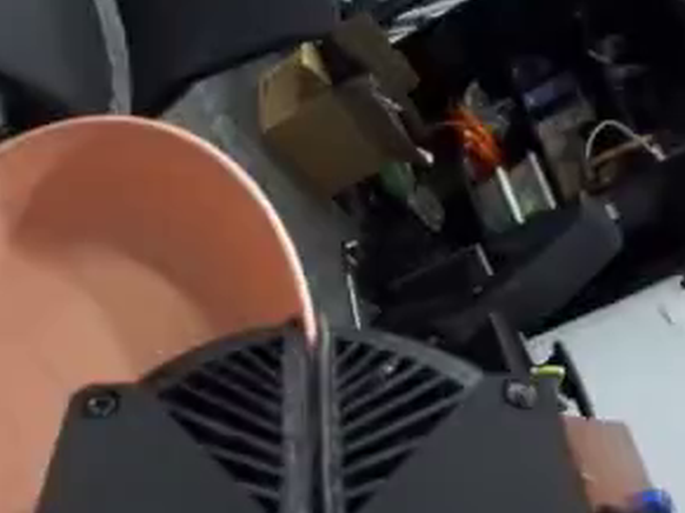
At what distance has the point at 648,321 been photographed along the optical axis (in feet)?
10.838

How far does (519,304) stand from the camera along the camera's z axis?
88.02 inches

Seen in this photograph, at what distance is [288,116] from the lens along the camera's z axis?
2849mm

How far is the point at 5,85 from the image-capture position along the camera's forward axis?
124.8 centimetres

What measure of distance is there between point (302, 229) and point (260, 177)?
255 mm

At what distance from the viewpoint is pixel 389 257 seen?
11.072 feet

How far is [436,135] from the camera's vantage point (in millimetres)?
3436

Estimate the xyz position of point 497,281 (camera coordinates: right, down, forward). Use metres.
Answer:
(0.396, 0.064, 2.229)

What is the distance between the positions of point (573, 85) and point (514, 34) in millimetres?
295

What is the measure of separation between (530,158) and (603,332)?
728 mm

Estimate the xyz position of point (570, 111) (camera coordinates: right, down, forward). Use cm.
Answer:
(85.6, -54.4, 329.3)

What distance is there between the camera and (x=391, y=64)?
2.844 m

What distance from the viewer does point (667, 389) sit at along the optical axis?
3.341m

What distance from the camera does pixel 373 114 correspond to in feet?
9.261

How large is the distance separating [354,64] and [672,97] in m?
1.190

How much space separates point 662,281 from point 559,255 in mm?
1216

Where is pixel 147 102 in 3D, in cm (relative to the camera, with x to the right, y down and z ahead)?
(-32.1, -25.3, 140.3)
